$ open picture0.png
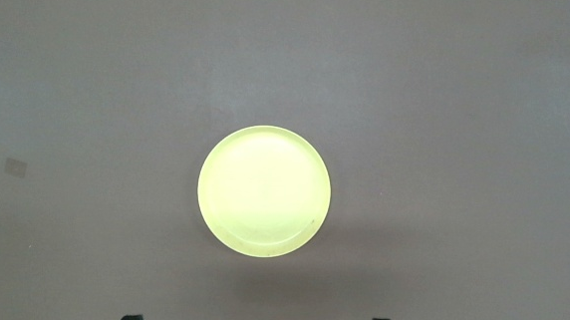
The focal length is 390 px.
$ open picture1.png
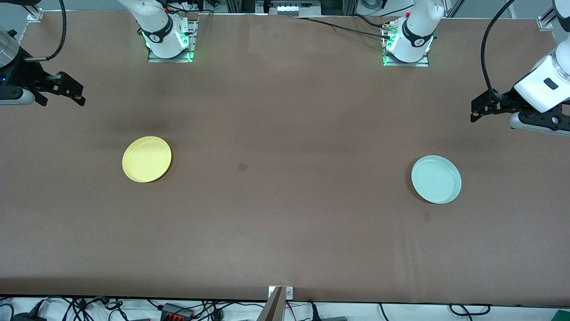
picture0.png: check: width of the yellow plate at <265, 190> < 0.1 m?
no

